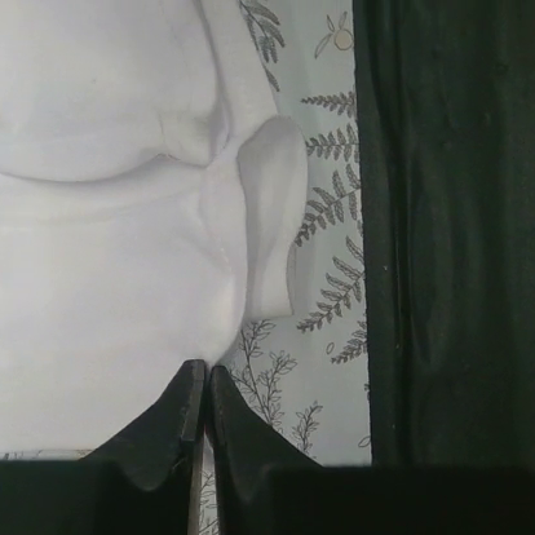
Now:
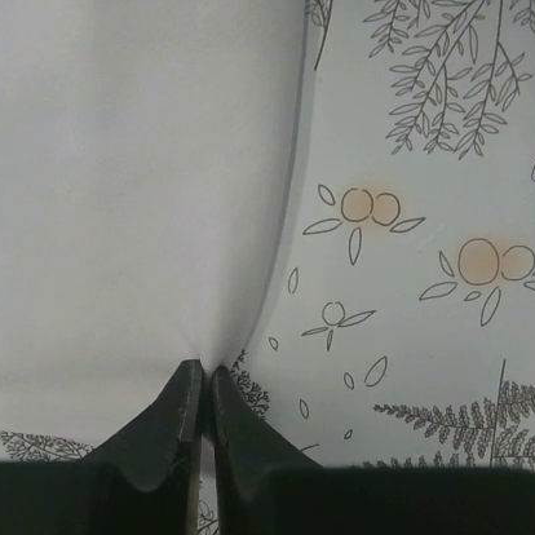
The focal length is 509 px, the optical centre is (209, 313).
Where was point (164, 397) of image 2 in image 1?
on the gripper
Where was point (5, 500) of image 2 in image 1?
on the gripper
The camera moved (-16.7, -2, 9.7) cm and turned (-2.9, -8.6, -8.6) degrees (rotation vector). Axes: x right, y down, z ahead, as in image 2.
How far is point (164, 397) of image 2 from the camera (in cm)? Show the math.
In image 1: it moves with the camera, so can't triangulate
Estimated depth ≈ 11.2 cm
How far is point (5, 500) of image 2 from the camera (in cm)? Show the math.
In image 1: it moves with the camera, so can't triangulate
Estimated depth ≈ 3.2 cm
